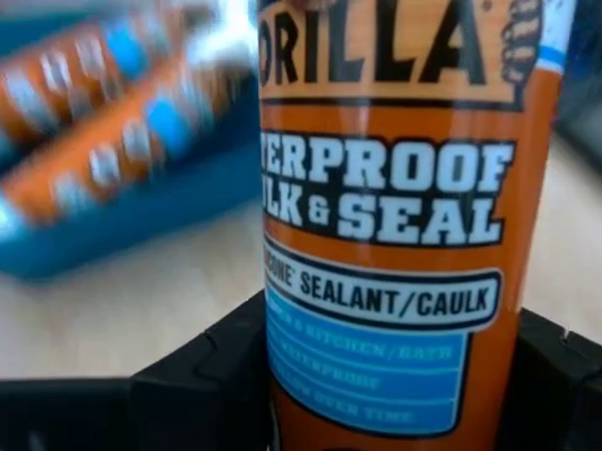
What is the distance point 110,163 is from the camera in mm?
227

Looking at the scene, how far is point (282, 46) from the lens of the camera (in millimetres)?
55

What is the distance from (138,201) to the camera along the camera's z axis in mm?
235

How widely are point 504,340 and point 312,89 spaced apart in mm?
47

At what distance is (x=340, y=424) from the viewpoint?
6.2cm

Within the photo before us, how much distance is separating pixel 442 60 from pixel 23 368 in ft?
0.913

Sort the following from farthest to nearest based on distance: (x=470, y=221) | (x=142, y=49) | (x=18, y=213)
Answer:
1. (x=142, y=49)
2. (x=18, y=213)
3. (x=470, y=221)

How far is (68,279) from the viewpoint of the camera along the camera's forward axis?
267 millimetres

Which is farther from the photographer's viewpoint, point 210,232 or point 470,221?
point 210,232

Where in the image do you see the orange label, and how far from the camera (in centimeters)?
(386, 213), 5.2 centimeters

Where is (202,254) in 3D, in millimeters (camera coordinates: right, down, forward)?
(-66, 20, 283)

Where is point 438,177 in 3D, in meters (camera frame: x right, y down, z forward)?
(0.018, -0.006, 0.051)

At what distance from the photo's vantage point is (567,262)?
1.029ft

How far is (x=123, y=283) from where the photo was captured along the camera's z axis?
269mm

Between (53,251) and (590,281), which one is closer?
(53,251)

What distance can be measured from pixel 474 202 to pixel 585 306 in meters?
0.321

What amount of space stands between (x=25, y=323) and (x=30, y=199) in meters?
0.084

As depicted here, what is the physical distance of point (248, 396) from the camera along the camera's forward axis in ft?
0.229
